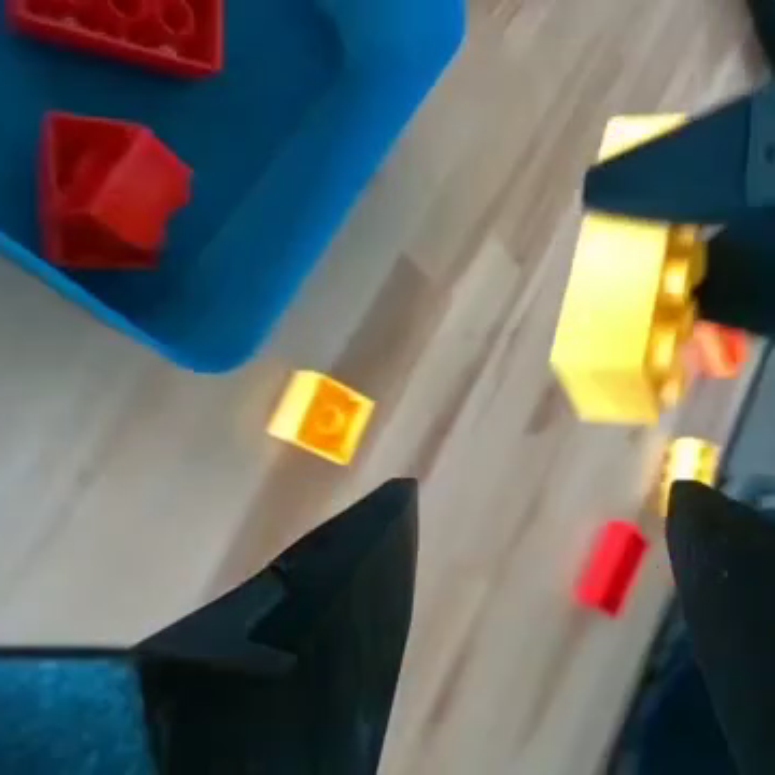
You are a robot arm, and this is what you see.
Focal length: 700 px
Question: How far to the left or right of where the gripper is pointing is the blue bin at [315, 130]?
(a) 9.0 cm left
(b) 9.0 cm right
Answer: a

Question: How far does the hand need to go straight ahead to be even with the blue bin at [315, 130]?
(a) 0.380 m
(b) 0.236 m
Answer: b

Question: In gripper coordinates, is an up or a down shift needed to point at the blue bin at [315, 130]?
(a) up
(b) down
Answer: a

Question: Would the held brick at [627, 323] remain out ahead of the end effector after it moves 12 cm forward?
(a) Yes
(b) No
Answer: b

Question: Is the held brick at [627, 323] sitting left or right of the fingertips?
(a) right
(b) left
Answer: a

